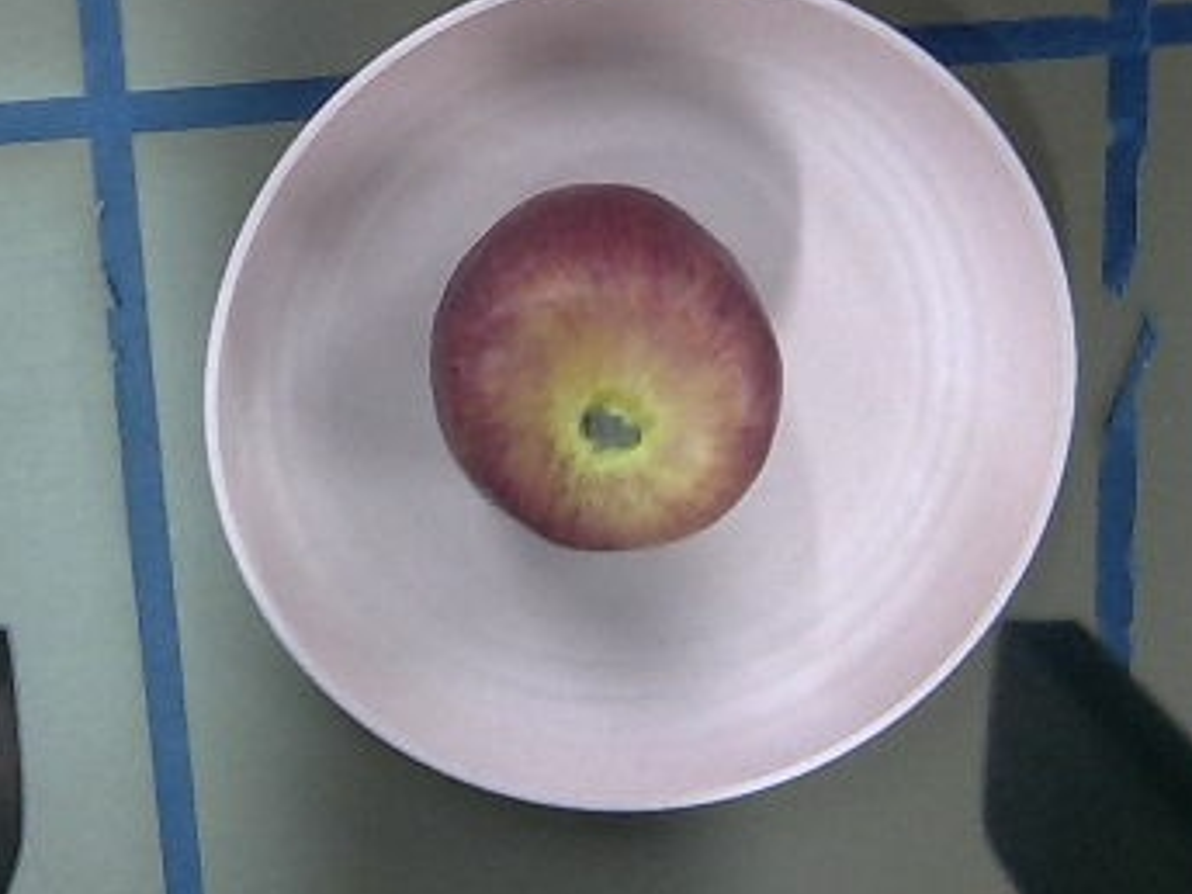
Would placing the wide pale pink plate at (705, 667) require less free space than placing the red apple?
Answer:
no
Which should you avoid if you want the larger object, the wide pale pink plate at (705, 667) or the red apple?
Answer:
the red apple
